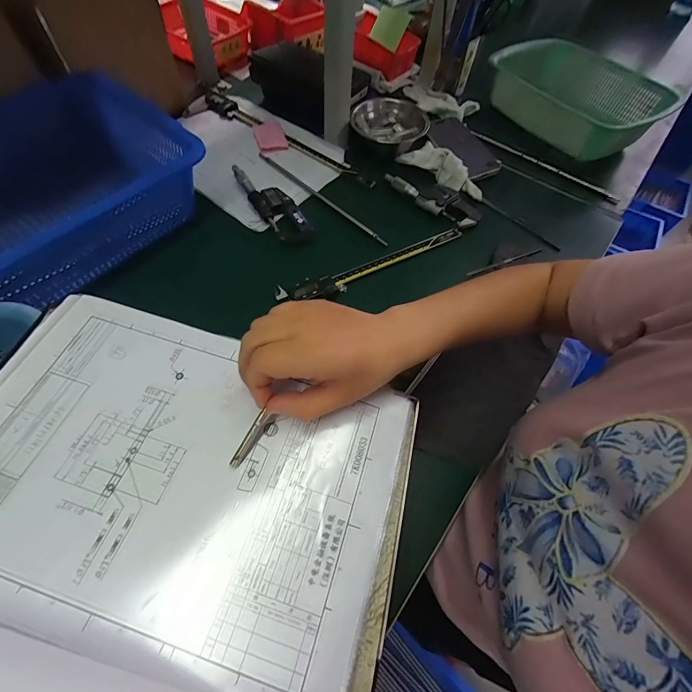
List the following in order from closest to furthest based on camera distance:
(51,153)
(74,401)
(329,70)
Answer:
(74,401)
(329,70)
(51,153)

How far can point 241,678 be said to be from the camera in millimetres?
200

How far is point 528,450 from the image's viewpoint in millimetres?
263

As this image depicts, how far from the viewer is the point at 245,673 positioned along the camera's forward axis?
0.200 meters

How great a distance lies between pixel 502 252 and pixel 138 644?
0.538 metres

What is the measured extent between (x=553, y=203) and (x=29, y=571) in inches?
28.05

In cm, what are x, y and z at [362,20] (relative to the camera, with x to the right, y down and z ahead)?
(3.2, -61.5, 67.7)

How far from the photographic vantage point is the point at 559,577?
8.50 inches

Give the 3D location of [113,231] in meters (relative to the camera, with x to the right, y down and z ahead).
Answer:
(-0.310, -0.153, 0.477)

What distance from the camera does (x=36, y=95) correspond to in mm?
506

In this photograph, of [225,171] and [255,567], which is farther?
[225,171]

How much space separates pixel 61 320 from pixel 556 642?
0.420m

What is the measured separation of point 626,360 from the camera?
0.767 feet

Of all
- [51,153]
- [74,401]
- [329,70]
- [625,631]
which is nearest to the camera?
[625,631]

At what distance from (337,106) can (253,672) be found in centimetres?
63.9

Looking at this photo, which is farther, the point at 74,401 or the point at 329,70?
the point at 329,70

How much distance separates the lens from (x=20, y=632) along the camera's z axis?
19.8cm

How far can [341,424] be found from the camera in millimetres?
274

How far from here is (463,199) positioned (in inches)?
21.30

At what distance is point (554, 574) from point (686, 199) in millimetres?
2016

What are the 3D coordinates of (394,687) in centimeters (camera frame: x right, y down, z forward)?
(11.0, 76.7, 80.5)

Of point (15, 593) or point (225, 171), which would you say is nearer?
point (15, 593)

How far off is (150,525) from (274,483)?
8.2cm
